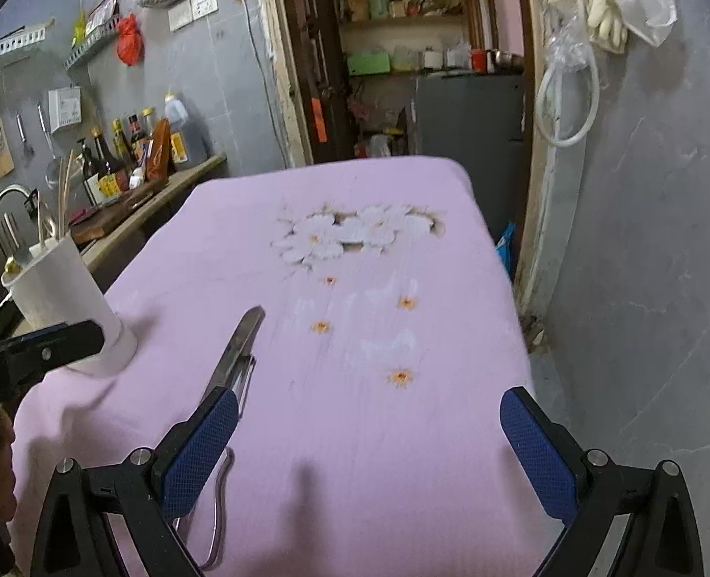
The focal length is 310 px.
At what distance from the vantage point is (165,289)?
31.1cm

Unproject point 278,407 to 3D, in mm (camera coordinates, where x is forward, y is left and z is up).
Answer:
(178, 48, -72)

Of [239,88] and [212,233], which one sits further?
[239,88]

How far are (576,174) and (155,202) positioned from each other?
1105mm

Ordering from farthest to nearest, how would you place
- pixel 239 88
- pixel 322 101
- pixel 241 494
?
pixel 322 101 → pixel 239 88 → pixel 241 494

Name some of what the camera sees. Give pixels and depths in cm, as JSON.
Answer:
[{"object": "grey cabinet", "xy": [466, 114], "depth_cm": 98.4}, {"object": "peeler", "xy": [234, 359], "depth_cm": 21.4}, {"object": "counter", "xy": [160, 201], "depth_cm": 60.8}]

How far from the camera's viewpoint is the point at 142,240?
0.638m

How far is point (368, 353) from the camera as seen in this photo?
0.201m

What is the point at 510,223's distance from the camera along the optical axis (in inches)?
48.84

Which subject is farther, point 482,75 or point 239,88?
point 482,75

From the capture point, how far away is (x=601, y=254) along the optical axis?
63.1 cm

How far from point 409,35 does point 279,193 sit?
1882mm

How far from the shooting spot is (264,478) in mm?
143

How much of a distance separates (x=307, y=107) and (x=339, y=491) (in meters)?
0.965

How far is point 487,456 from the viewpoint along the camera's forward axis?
0.442 ft

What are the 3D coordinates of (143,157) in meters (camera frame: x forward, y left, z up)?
(0.738, 0.650, 0.407)

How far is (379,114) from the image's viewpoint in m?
1.797

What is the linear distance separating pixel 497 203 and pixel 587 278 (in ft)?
1.933
